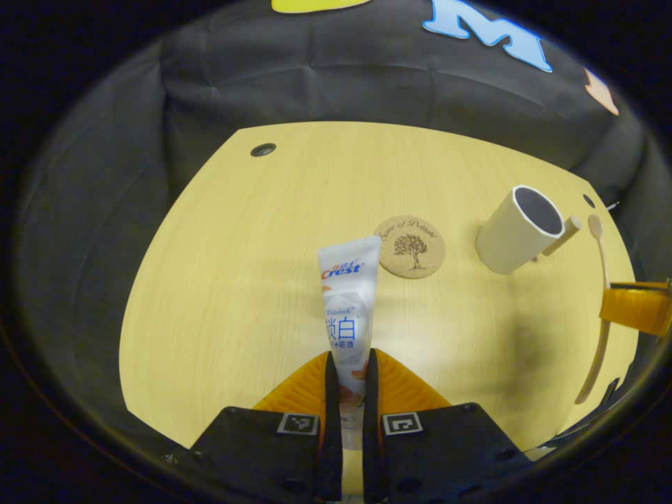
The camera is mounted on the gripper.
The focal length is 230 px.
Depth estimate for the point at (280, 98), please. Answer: 43.5 centimetres
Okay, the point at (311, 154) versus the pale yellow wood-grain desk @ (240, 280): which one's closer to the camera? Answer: the pale yellow wood-grain desk @ (240, 280)
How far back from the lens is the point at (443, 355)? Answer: 20.8 centimetres
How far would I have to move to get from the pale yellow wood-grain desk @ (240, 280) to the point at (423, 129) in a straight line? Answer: 54.5 centimetres
